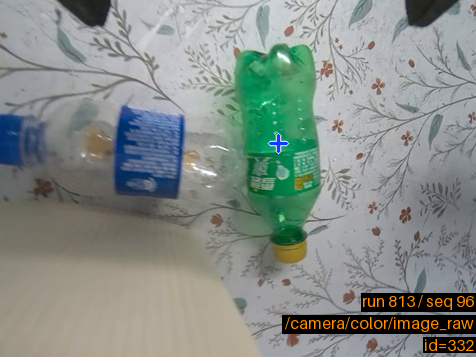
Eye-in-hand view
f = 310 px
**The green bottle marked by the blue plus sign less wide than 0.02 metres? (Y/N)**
N.

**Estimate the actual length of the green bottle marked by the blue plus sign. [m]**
Best guess, 0.158 metres.

